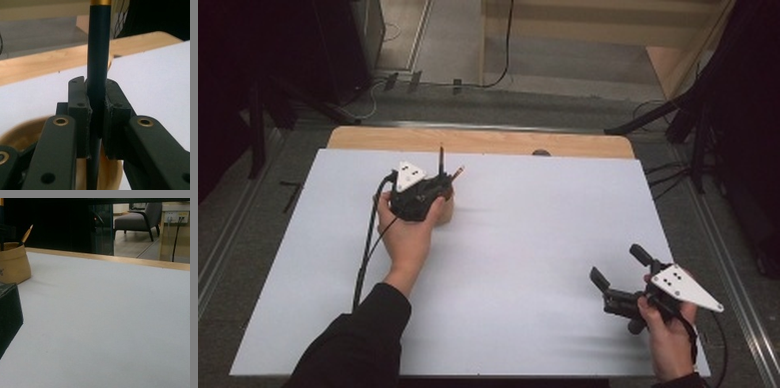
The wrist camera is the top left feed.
(1) Of the surface at [156, 66] and the pen located at [98, 53], which sits deeper in the scene?
[A] the surface at [156, 66]
[B] the pen located at [98, 53]
Solution: [A]
(2) The surface at [28, 23] vs the surface at [154, 17]: how much deeper into the scene is the first?
[A] 31 cm
[B] 52 cm
[C] 87 cm
Solution: [C]
(3) Please tell me whether the surface at [78, 121] or the surface at [175, 136] is farther from the camera.
[A] the surface at [78, 121]
[B] the surface at [175, 136]
Solution: [B]
(4) Which object has the greater depth, the surface at [15, 23] or the surface at [26, 105]?
[A] the surface at [15, 23]
[B] the surface at [26, 105]
Solution: [A]
(5) If I drew a straight line from the surface at [26, 105] to the pen located at [98, 53], how long would it be?
[A] 9 cm
[B] 17 cm
Solution: [B]
